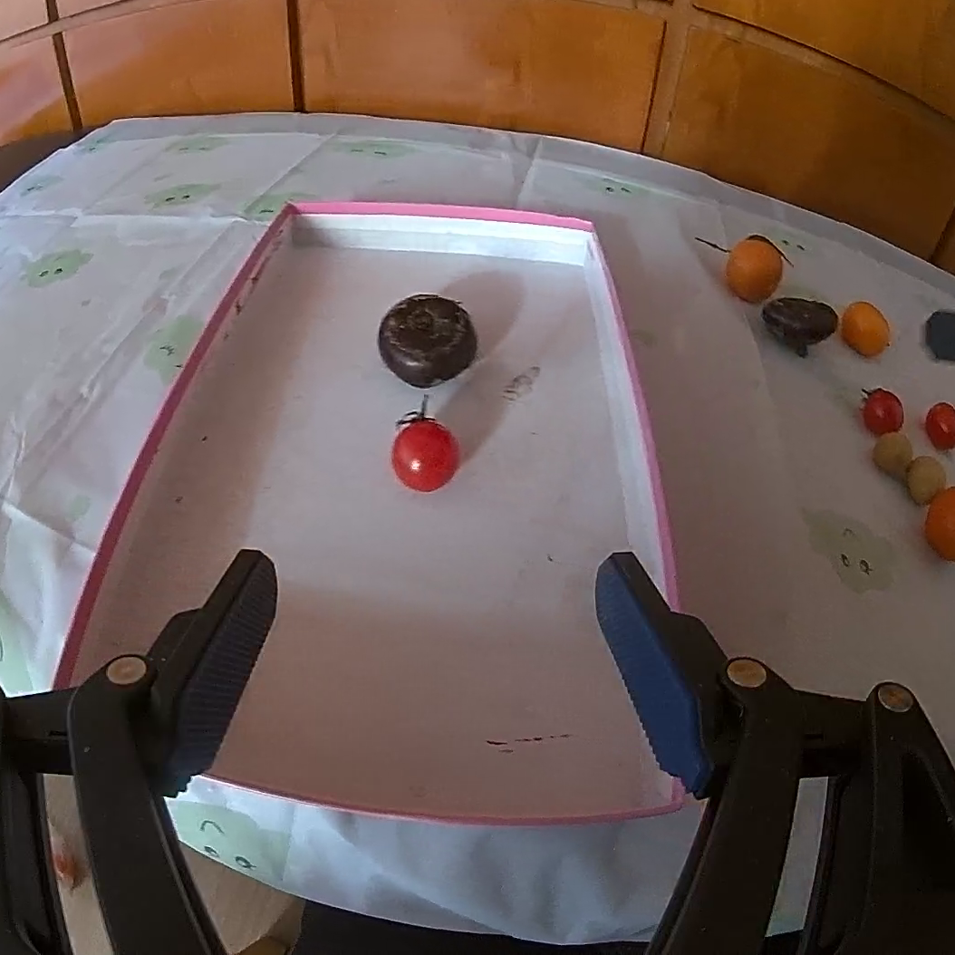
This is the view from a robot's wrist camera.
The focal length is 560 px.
Operator: To get the pink-rimmed white tray at (x=436, y=670) over to the orange at (x=863, y=327), would it have to go right or left in the image?
Robot: right
Operator: Based on the image, is the dark round fruit at (x=426, y=335) less than 0.9 inches across? (yes/no)
Robot: no
Operator: What horizontal direction, left or right, takes the orange at (x=863, y=327) to the dark round fruit at (x=426, y=335) in this picture?
Robot: left
